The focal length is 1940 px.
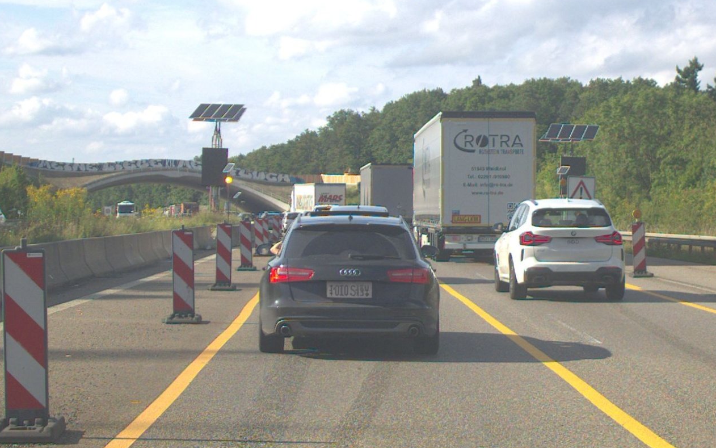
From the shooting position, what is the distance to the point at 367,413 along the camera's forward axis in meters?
14.4

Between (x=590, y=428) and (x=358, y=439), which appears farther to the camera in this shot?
(x=590, y=428)

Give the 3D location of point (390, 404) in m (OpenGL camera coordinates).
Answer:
(0.25, -1.38, -15.01)

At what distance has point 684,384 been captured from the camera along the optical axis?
16.9 m

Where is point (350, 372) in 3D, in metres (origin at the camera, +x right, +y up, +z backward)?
(-0.07, -1.36, -17.86)

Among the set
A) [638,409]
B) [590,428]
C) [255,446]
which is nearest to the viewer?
[255,446]

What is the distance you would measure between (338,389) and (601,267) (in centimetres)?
1533

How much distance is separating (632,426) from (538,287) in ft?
59.5

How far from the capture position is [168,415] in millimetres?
14069

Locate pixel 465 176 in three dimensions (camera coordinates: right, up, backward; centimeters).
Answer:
(283, 123, -5135)

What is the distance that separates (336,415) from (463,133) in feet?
123

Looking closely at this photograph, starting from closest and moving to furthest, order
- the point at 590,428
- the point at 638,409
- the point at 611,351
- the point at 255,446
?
the point at 255,446 → the point at 590,428 → the point at 638,409 → the point at 611,351

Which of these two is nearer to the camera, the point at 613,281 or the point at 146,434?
the point at 146,434

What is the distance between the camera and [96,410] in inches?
567

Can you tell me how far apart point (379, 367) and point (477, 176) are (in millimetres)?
33301

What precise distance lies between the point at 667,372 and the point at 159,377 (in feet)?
15.8

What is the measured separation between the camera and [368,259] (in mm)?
19033

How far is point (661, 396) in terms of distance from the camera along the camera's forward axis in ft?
51.9

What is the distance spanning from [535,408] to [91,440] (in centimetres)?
388

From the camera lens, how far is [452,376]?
57.5 ft

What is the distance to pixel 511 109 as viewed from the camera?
5163 cm

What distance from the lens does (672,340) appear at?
73.3 ft

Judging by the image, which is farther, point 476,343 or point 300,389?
point 476,343
